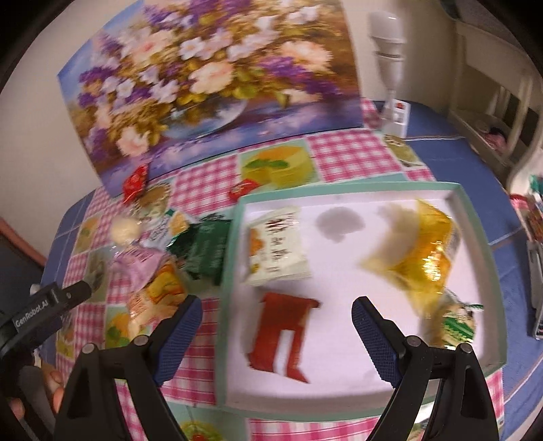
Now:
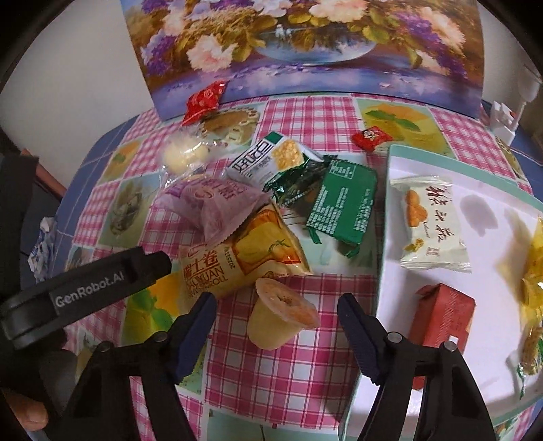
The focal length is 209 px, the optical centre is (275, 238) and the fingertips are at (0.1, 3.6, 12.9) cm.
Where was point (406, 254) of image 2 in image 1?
[248, 276]
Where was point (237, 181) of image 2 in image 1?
[151, 248]
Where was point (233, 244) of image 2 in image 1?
[147, 288]
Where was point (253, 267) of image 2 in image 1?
[158, 299]
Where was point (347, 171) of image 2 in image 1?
[211, 227]
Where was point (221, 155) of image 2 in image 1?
[147, 227]
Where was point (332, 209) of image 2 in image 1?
[198, 256]
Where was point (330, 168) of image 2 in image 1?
[200, 228]
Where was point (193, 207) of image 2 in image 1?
[128, 269]
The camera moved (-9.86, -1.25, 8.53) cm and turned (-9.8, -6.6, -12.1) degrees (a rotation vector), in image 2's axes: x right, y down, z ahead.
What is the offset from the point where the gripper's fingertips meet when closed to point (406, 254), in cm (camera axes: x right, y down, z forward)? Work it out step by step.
In image 1: (248, 276)
Lens distortion: too large to triangulate
Depth by eye ~ 12.7 cm
Right of the camera ~ 9.4 cm
Down from the camera ~ 1.1 cm
From the fingertips = (right, down, depth) - fingertips = (9.4, 1.1, 12.7) - (0.1, 3.6, 12.9) = (9.3, -2.5, -0.2) cm
Would closing now pinch that exact spot? no
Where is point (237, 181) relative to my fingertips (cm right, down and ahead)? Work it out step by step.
In image 1: (151, 248)
Lens distortion: too large to triangulate
Depth by eye ~ 17.9 cm
Right of the camera ~ -3.3 cm
Down from the camera ~ -5.1 cm
From the fingertips = (right, down, depth) - fingertips = (-3.3, -5.1, 17.9) - (0.1, 3.6, 12.9) = (-3.4, -8.7, 5.0) cm
Would closing now pinch that exact spot? no
